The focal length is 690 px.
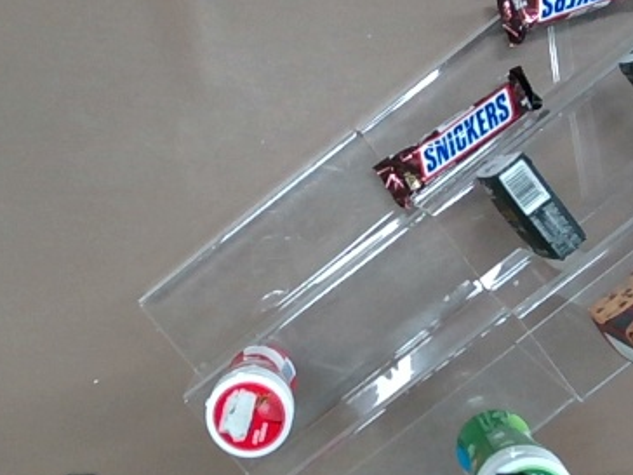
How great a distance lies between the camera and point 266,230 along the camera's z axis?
581mm

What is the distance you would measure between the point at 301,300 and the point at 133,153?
0.609 ft

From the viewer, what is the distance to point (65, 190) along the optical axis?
0.584 m

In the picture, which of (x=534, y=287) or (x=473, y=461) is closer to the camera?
(x=473, y=461)

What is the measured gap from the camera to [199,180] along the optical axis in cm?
58.2

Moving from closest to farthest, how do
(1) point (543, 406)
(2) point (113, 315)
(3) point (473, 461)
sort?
(3) point (473, 461) → (1) point (543, 406) → (2) point (113, 315)

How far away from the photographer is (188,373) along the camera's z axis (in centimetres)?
59.5

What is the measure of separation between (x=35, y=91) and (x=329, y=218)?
26.1cm

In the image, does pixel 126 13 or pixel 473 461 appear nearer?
pixel 473 461

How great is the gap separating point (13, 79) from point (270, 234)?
0.243 meters

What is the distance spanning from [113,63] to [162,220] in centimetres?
13.3

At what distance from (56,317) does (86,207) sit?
97 millimetres

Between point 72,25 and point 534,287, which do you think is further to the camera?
point 72,25

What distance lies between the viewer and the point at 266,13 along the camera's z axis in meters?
0.569

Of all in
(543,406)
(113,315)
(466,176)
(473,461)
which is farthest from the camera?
(113,315)

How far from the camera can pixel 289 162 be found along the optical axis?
22.78 inches

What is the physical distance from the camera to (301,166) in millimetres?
578

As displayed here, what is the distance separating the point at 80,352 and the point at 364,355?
9.49 inches

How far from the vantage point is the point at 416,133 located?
22.41 inches

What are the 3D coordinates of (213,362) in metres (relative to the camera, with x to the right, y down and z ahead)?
(-0.087, 0.106, 0.587)

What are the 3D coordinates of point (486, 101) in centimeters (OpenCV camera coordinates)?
(12.3, -9.9, 49.7)

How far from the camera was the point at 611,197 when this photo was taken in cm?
56.8

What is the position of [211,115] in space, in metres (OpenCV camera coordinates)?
(-0.087, -0.101, 0.578)
